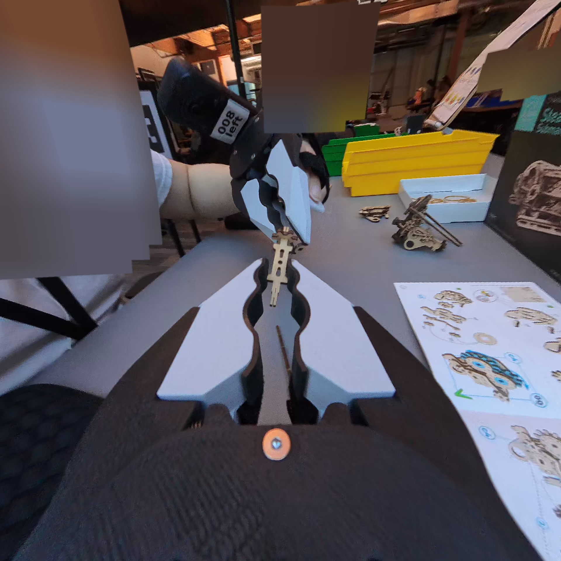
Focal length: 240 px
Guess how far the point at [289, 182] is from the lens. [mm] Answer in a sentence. In this image, the depth of the point at [289, 182] is roughly 192 millimetres.
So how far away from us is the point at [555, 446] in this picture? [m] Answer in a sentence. The point at [555, 446] appears at a camera distance of 0.138 metres.
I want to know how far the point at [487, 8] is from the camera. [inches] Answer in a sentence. The camera is separated from the point at [487, 8] by 185.2 inches.
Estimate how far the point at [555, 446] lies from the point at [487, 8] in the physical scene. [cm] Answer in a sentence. Measured in 3D, the distance from the point at [487, 8] to the point at [555, 446] is 820.5 centimetres.
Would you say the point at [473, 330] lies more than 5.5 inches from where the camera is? yes
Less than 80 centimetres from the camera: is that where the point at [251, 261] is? yes
